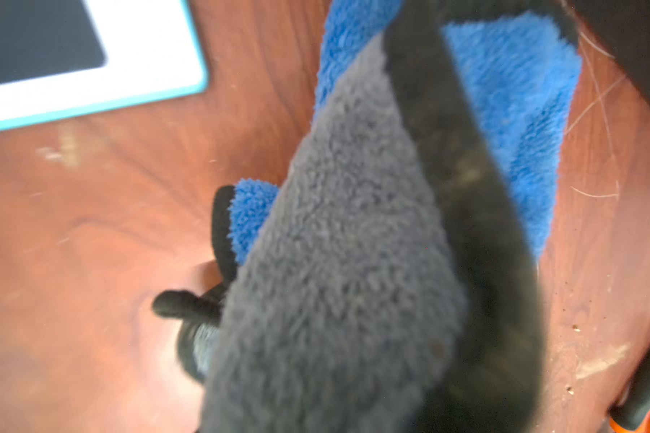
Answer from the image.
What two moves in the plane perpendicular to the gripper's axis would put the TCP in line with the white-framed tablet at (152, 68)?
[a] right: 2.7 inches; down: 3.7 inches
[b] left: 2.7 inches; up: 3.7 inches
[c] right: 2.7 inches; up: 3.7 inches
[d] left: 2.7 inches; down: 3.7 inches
b
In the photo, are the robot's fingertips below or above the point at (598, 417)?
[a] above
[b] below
a
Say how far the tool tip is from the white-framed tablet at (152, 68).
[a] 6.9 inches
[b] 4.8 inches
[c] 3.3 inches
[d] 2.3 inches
b
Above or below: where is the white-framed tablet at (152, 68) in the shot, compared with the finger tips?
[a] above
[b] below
a
